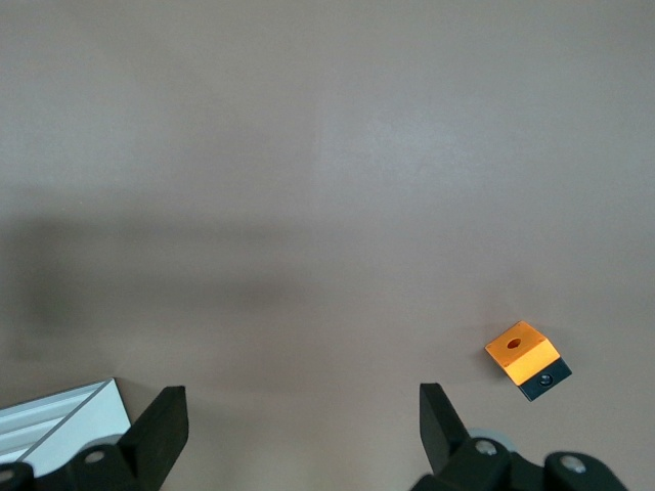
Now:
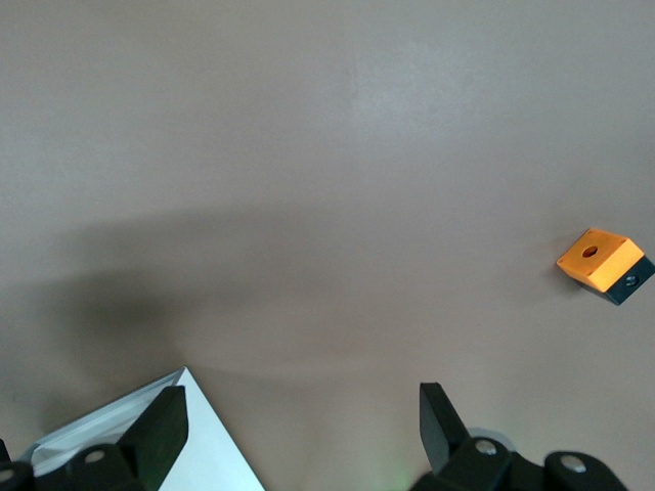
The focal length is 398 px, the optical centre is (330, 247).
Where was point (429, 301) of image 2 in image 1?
[357, 360]
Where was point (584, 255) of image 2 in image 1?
[509, 345]
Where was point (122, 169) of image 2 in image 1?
[93, 182]
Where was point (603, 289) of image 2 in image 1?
[517, 383]
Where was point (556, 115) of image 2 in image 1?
[501, 209]
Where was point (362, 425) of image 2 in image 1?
[274, 470]
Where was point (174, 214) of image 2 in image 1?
[132, 232]
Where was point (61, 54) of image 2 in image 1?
[61, 72]
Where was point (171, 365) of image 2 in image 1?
[95, 375]
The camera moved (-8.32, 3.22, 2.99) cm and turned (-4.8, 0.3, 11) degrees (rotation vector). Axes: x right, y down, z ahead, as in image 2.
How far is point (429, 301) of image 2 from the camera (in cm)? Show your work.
In image 1: (357, 360)
Lens distortion: small
Corrected for the turn = (357, 360) rotated by (4.8, -0.3, -11) degrees = (372, 318)
Disparity in x = 372 - 429 = -57 px
Pixels from centre = 372 - 330 = 42 px
Depth = (focal length × move right - pixels from centre × move ahead) / disparity = (398 × (-8.32) - 42 × 2.99) / (-57) = (-3311.36 - 125.58) / (-57) = -3436.94 / (-57) = 60.3 cm
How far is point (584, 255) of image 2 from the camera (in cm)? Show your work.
In image 1: (509, 345)
Lens distortion: small
Corrected for the turn = (509, 345) rotated by (4.8, -0.3, -11) degrees = (516, 275)
Disparity in x = 516 - 584 = -68 px
Pixels from centre = 516 - 330 = 186 px
Depth = (focal length × move right - pixels from centre × move ahead) / disparity = (398 × (-8.32) - 186 × 2.99) / (-68) = (-3311.36 - 556.14) / (-68) = -3867.5 / (-68) = 56.9 cm
